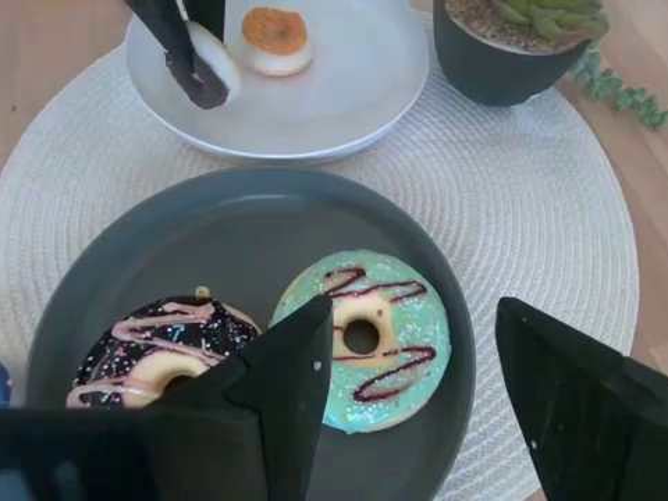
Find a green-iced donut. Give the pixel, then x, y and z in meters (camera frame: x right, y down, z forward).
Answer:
(365, 341), at (0.015, 0.043, 0.212)

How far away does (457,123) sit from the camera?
0.984ft

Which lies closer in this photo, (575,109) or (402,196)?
(402,196)

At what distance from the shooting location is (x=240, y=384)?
6.6 cm

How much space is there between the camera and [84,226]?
25.7 cm

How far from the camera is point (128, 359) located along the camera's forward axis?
191mm

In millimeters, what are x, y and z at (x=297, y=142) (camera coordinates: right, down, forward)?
(-22, -66, 278)

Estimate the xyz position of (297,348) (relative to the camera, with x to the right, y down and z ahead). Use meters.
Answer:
(-0.006, 0.017, 0.078)

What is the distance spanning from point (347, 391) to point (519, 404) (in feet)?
0.346

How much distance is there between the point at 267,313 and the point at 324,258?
41 mm

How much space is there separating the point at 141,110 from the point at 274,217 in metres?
0.120

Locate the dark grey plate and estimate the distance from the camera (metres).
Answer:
[114,265], 0.234 metres

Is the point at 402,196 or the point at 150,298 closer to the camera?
the point at 150,298

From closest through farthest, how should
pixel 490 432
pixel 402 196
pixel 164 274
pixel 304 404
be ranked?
pixel 304 404
pixel 490 432
pixel 164 274
pixel 402 196

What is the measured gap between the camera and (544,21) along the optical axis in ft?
0.783

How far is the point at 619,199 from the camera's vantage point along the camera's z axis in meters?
0.275

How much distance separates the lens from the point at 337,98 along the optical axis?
0.994 feet

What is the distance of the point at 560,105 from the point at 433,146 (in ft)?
0.353

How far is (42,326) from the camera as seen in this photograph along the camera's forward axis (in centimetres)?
20.8

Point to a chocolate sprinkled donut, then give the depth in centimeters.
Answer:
(160,363), 19.2 centimeters
